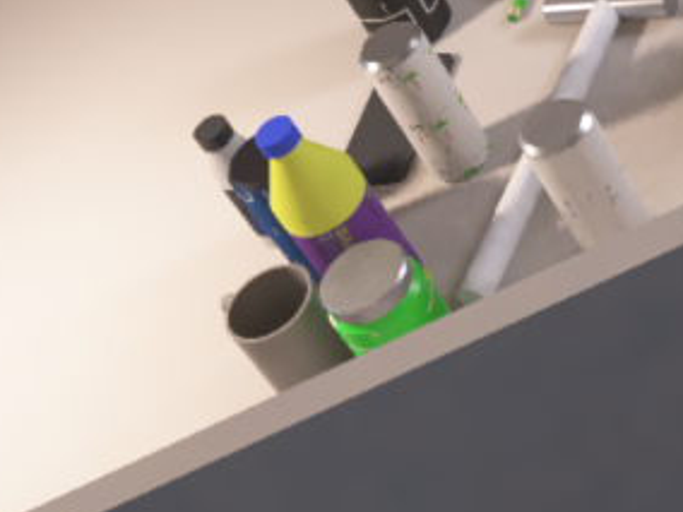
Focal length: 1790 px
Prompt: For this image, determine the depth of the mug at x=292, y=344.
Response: 4.2ft

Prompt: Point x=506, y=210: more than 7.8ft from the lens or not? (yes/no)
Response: no

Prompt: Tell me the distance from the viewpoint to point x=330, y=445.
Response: 2.4ft

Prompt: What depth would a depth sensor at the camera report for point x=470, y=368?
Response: 2.4ft

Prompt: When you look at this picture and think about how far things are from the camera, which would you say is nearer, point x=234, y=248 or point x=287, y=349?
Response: point x=287, y=349

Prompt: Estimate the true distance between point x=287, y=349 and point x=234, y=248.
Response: 0.8ft

